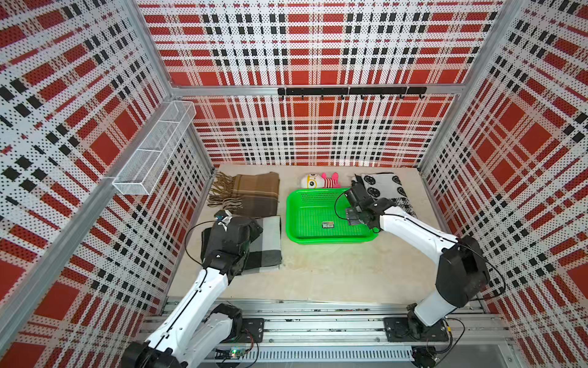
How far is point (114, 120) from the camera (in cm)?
65.9
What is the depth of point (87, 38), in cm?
58.3
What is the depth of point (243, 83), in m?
0.910
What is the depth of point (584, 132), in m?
0.543
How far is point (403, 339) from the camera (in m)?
0.727
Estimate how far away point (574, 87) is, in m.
0.562
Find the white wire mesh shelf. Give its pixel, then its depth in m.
(134, 177), 0.690 m
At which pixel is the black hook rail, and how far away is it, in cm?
(341, 91), 90.3 cm
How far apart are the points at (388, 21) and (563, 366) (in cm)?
111.8
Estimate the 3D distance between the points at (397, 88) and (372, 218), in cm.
58.9
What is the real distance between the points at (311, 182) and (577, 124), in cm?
83.8
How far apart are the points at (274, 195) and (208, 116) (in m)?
0.475
